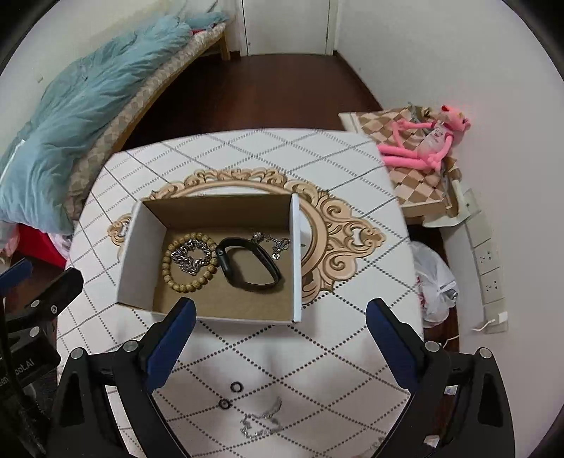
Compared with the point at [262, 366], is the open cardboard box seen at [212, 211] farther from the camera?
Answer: yes
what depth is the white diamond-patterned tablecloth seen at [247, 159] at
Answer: 0.322 m
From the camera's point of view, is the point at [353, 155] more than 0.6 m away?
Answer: no
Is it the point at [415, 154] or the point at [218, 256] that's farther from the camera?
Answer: the point at [415, 154]
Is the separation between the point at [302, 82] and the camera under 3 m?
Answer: yes
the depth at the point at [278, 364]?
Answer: 0.203 m
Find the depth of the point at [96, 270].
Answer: 0.247 m
